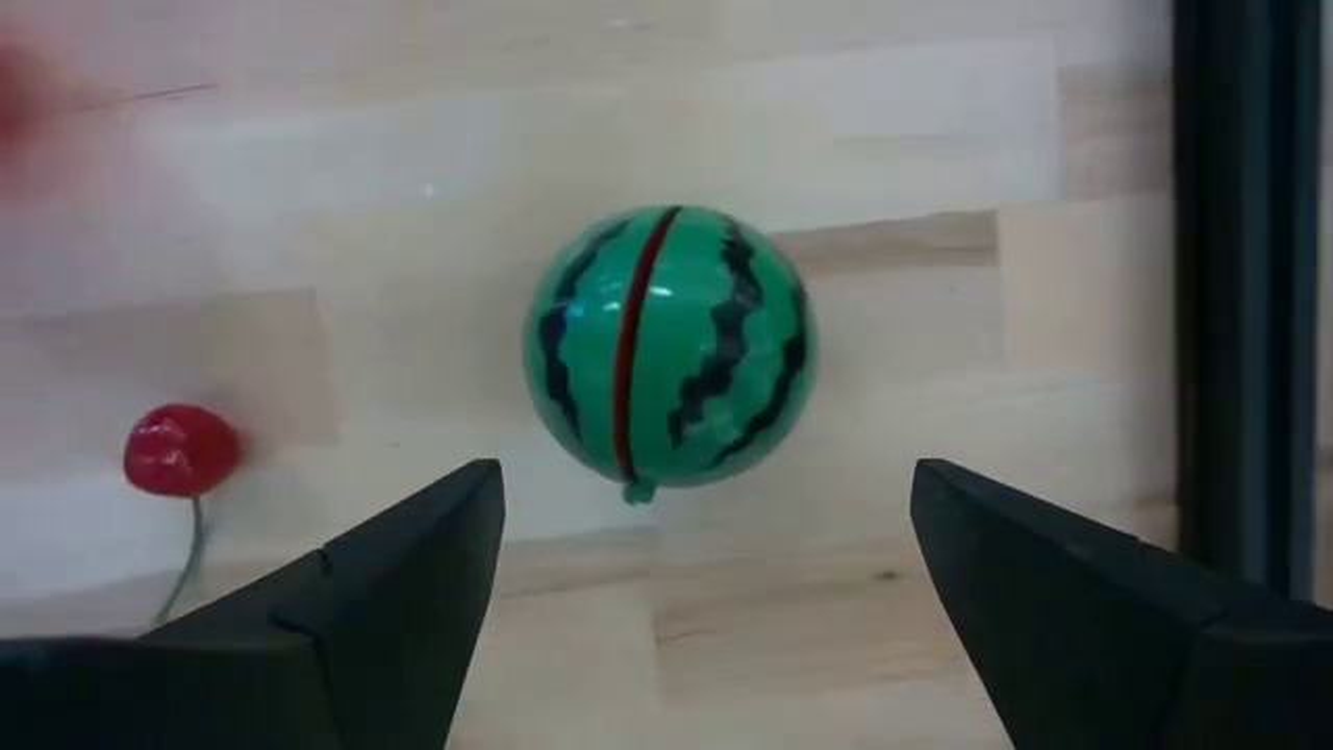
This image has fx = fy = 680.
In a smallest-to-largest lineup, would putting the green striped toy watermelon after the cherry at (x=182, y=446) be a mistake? no
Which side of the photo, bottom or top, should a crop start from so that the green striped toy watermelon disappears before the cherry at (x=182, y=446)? top
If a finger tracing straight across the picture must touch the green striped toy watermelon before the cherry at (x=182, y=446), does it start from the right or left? right
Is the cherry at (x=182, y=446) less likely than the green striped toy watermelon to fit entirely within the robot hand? no
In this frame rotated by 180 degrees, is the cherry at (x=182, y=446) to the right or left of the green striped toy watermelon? right
